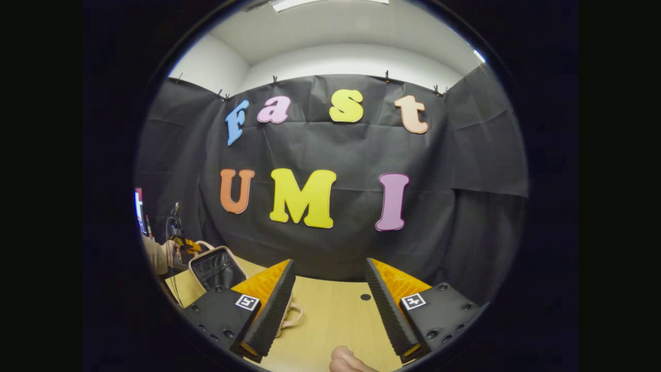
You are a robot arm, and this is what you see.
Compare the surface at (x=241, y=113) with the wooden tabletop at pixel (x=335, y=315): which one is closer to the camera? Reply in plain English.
The wooden tabletop at pixel (x=335, y=315).

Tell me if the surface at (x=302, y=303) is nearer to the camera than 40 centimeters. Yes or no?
no

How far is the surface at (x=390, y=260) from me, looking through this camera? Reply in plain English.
82.6 centimeters from the camera.

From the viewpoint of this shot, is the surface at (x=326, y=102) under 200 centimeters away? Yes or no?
yes

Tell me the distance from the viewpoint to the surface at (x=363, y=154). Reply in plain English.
Roughly 81.8 centimeters.

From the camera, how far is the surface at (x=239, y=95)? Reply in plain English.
Around 85.0 centimeters.

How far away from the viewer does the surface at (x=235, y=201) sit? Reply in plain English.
Roughly 85.2 centimeters from the viewpoint.

